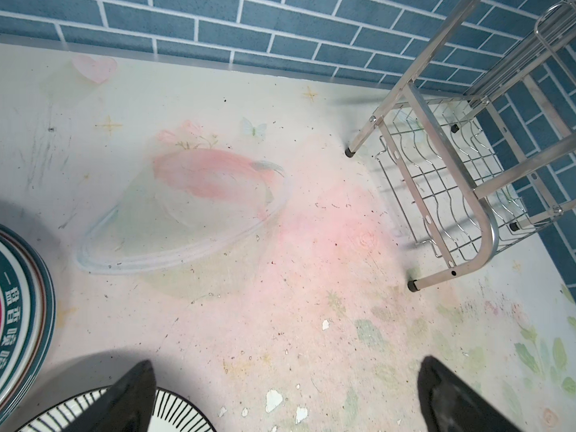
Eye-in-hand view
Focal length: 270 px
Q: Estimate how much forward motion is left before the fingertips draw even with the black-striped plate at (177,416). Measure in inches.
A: 2.9
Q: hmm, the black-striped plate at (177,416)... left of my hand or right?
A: left
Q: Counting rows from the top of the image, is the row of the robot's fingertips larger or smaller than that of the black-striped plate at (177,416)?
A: smaller
